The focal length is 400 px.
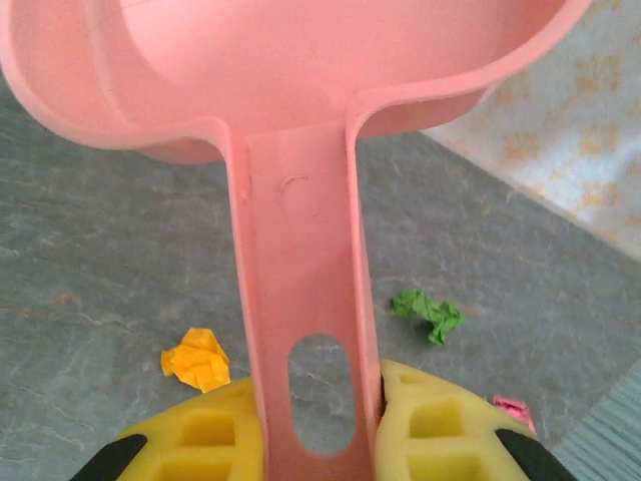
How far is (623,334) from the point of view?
49.5 centimetres

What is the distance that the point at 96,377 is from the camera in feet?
0.890

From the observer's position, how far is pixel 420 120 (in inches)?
3.43

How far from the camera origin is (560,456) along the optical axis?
1.210ft

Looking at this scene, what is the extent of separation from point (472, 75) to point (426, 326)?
0.350m

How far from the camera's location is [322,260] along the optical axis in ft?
0.259

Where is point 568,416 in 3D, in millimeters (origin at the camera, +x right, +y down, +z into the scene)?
(257, 178, 397)

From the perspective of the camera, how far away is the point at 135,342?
0.956ft

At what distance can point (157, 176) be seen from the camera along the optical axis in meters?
0.372

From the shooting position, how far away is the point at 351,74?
0.112 meters

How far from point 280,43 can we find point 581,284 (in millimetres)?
553

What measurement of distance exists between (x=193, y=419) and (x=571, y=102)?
0.602m

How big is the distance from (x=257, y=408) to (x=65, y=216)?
0.322 m

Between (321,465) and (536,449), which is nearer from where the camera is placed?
(536,449)

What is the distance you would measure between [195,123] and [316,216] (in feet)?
0.093

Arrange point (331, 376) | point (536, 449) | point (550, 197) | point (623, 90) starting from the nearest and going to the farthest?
point (536, 449)
point (331, 376)
point (623, 90)
point (550, 197)

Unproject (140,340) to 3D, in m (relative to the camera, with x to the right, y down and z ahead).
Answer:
(-0.131, 0.074, 0.293)

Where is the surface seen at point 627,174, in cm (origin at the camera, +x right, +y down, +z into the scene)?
(43.8, -9.4, 54.9)

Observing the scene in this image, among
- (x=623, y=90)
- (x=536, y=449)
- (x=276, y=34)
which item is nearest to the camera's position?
(x=536, y=449)

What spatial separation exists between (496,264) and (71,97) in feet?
1.560

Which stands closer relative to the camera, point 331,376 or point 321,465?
point 321,465

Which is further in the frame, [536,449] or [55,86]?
[55,86]

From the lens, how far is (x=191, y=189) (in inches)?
14.89
